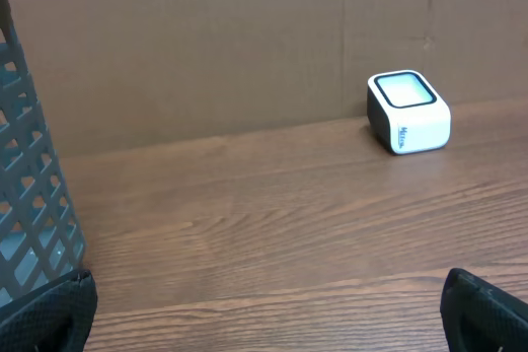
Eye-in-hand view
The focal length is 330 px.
(1) What's the left-right separation from the fingertips to the white barcode scanner?
Solution: Right: 20.6 cm.
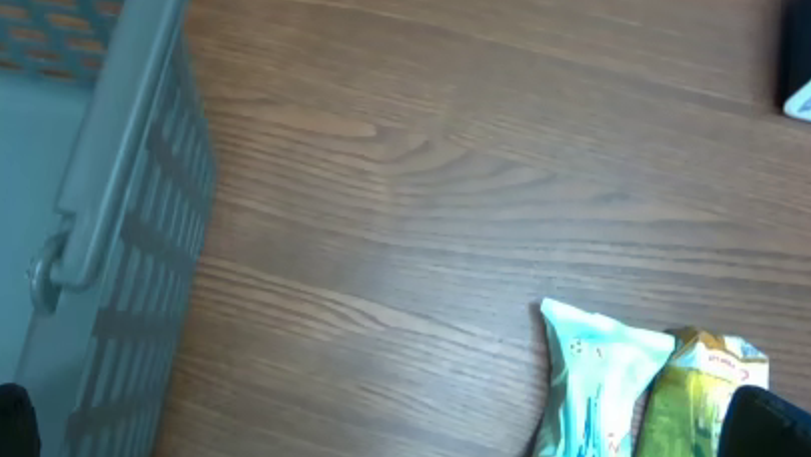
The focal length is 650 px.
(2) What's the left-right separation from the fingertips to the snack pack at pixel 611,353?
Solution: Right: 15.6 cm.
